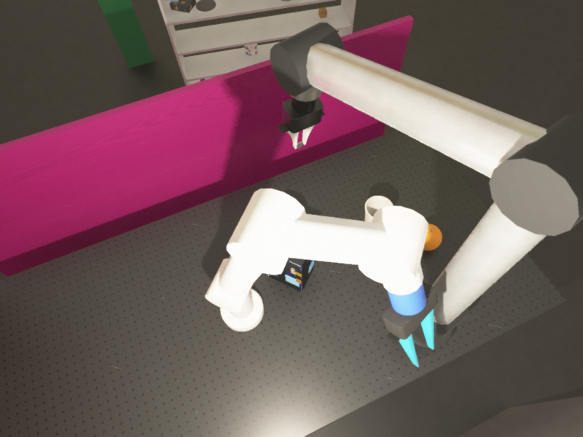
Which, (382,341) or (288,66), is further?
(382,341)

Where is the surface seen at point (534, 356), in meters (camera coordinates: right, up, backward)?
(0.929, -0.528, -1.476)

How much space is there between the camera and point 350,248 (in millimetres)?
494

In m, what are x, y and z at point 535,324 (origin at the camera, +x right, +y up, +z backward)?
(0.973, -0.422, -1.535)

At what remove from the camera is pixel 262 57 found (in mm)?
1924

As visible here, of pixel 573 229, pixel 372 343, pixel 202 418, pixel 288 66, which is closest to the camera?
pixel 288 66

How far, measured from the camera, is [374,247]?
49.8cm

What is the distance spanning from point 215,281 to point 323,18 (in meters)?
1.543

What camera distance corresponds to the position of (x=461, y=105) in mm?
471

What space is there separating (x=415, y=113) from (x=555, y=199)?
0.651ft

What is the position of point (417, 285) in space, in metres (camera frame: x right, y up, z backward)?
(0.180, -0.095, -0.550)

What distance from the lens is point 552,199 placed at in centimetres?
38.3

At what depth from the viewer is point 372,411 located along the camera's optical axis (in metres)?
1.397

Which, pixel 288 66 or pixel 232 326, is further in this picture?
pixel 232 326

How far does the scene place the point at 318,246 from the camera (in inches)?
19.16

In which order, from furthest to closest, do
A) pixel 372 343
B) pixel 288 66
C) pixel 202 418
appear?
pixel 372 343, pixel 202 418, pixel 288 66

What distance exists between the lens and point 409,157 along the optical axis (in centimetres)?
116.8

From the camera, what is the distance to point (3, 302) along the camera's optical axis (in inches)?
38.35

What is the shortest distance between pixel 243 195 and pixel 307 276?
319 mm

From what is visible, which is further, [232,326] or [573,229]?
[573,229]

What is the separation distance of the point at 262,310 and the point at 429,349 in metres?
0.392

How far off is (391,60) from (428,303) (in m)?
0.855

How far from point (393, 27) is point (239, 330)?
0.915 meters
